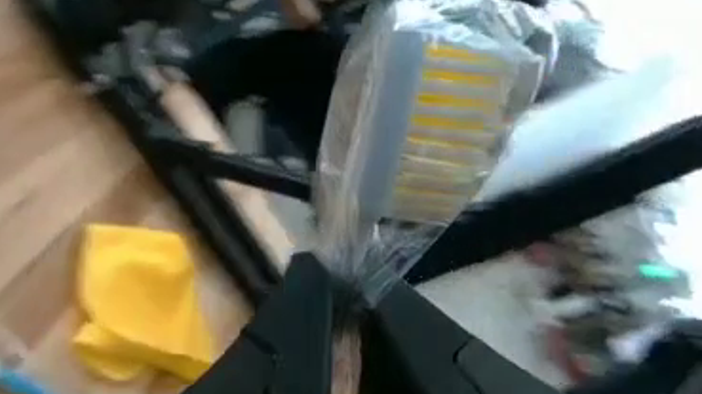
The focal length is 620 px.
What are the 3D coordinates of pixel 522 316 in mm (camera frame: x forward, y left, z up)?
(5140, -1347, -956)

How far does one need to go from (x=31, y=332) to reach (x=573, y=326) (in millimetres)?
5107

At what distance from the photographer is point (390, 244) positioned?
0.283 feet

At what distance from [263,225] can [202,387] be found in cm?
70.0

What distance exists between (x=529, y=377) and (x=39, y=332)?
0.402 m

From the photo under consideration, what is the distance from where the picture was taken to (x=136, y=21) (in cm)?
55.0

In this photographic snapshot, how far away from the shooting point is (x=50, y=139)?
479 millimetres

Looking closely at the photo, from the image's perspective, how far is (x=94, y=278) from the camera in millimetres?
443

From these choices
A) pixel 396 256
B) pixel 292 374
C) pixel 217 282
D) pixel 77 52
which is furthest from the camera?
pixel 217 282

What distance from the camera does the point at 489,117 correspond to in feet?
0.262

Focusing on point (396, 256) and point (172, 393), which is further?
point (172, 393)

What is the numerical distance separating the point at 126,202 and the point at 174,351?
0.149 meters

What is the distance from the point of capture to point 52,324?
1.327 feet

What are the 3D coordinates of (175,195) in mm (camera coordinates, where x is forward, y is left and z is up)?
(607, 177, 2)

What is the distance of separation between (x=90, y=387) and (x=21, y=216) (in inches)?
5.17

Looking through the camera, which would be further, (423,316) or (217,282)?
(217,282)

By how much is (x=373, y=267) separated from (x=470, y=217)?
506 mm

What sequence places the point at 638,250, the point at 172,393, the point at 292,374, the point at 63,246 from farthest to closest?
the point at 638,250 > the point at 172,393 > the point at 63,246 > the point at 292,374

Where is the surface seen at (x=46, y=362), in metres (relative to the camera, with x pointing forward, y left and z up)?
(0.387, 0.201, -0.110)

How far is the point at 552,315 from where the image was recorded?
5.090 metres

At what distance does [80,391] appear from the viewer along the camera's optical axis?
40.4 cm

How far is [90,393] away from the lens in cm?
41.0

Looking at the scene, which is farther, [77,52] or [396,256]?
[77,52]
